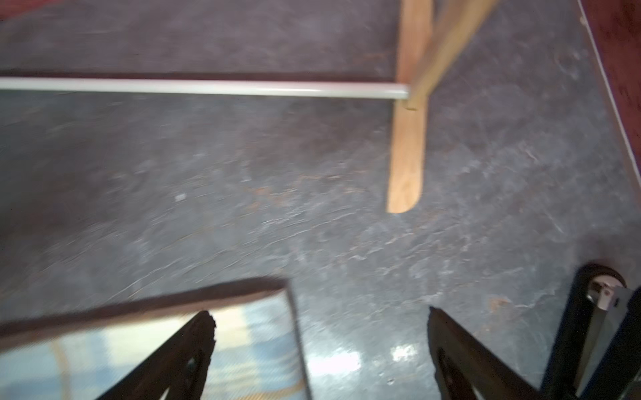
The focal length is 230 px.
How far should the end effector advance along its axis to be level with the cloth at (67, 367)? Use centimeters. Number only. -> 7.4
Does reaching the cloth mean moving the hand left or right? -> left
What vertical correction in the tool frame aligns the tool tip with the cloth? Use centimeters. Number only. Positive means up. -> -17.3
